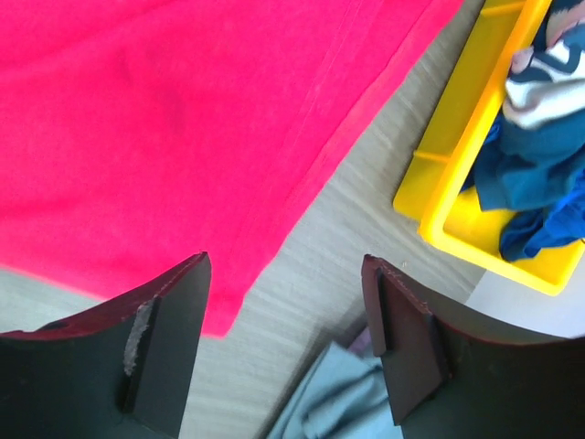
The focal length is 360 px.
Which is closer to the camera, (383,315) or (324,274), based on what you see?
(383,315)

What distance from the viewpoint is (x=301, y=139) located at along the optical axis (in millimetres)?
256

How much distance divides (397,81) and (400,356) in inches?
9.24

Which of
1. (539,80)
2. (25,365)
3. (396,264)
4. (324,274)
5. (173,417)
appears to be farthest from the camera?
(396,264)

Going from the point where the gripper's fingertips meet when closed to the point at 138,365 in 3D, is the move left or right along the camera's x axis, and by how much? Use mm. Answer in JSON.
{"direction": "left", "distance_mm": 33}

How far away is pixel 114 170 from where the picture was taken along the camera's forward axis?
207 mm

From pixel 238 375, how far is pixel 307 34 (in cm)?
26.5

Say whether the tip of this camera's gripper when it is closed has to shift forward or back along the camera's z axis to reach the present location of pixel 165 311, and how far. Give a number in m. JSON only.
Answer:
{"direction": "back", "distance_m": 0.052}

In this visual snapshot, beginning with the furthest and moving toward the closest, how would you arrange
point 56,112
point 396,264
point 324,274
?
1. point 396,264
2. point 324,274
3. point 56,112

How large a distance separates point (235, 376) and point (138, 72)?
0.235 metres

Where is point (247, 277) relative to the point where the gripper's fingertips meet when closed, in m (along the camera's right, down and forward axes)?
(-0.032, 0.026, 0.119)

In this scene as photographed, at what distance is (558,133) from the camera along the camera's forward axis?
23.5 cm

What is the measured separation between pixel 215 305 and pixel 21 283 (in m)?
0.116

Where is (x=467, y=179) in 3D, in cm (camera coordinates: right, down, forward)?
(15.4, -3.5, 31.7)

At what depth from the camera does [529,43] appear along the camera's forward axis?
0.248 m

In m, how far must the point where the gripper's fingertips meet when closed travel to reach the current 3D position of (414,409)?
0.074

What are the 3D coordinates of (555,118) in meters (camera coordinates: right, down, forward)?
(0.173, -0.067, 0.234)

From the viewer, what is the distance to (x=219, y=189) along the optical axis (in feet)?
0.788

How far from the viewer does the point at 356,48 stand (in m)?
0.256

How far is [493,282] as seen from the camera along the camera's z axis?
43.5 cm

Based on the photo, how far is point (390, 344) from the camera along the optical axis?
11.4cm

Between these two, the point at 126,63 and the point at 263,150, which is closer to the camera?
the point at 126,63

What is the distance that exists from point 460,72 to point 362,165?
0.112m

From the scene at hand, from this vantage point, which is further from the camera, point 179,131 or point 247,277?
point 247,277

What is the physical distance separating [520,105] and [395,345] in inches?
8.30

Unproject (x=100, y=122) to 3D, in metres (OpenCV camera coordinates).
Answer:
(-0.107, -0.054, 0.197)

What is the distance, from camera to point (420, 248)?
353mm
